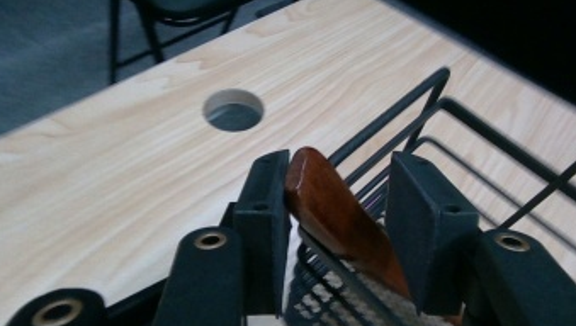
What's the distance to the surface at (21, 248) from the camera position?
[a] 0.152 meters
[b] 0.224 meters
Answer: [b]
how far away is the surface at (89, 191) from the basket @ (491, 160)
[a] 0.306 meters
[b] 0.487 meters
Answer: [a]
Looking at this photo, is the surface at (447, 219) farther from the camera than the basket @ (491, 160)?
[a] No
[b] Yes
Answer: [a]
Of the surface at (242, 73) and the surface at (104, 182), which sits deeper in the scene?
[a] the surface at (242, 73)
[b] the surface at (104, 182)
Answer: [a]
From this vantage point, how far off is the surface at (269, 90)?
[a] 0.326 meters
[b] 0.489 meters
Answer: [a]
the depth at the surface at (89, 191)?
[a] 0.251 meters
[b] 0.174 meters
[c] 0.524 meters
[d] 0.363 meters
Answer: [a]
the depth at the surface at (121, 233)?
[a] 0.235 meters
[b] 0.128 meters
Answer: [a]
